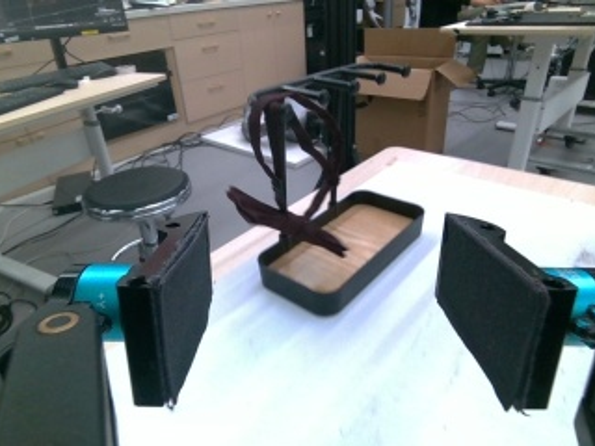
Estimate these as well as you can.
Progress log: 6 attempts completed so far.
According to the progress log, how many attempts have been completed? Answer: 6 attempts
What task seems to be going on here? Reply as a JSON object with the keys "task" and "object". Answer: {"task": "handling a strip of cloth on a stand with hooks", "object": "dark red cloth strip"}
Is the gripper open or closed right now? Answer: The gripper is open, with a wide gap between its two black pads.
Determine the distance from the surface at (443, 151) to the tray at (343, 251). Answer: about 2.24 meters
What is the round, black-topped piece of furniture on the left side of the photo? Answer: A stool
